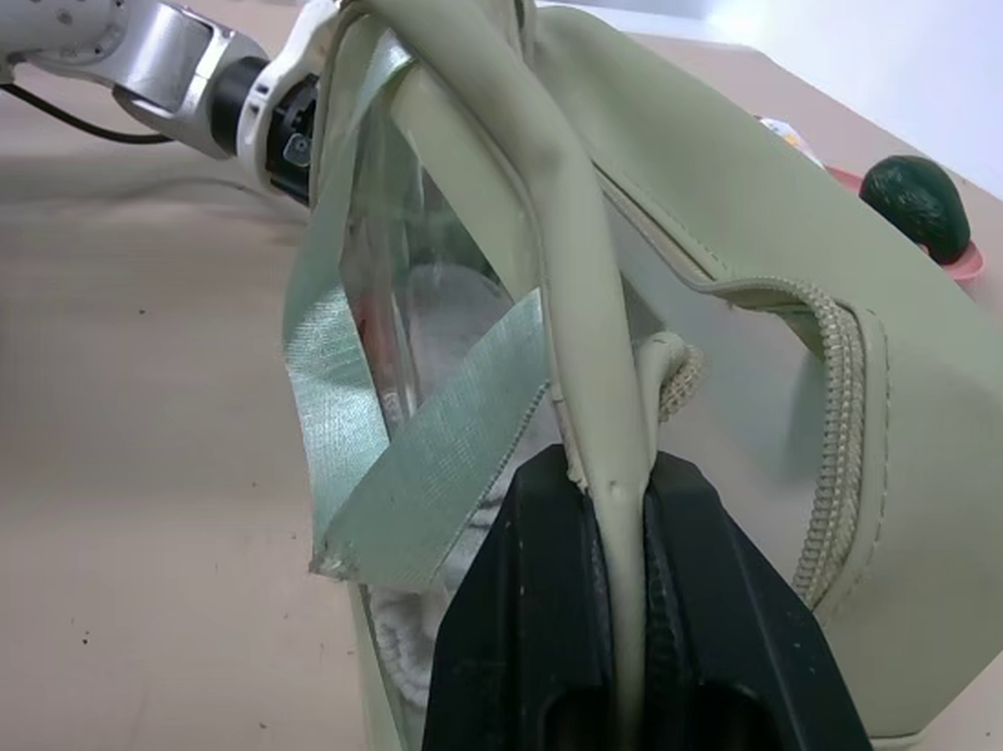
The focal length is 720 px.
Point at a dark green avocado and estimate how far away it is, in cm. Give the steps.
Location: (912, 192)
Endpoints: (878, 164), (969, 240)
Size in the image = sqrt((969 - 878)^2 + (240 - 164)^2) = 119 px
Real size ≈ 8.4 cm
Depth = focal length * real size / size in the image = 720 * 8.4 / 119 = 50.8 cm
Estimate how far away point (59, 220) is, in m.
0.343
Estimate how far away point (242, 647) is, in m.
0.204
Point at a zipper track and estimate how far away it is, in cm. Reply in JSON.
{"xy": [839, 474], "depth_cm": 8.9}
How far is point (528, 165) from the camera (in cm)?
11.9
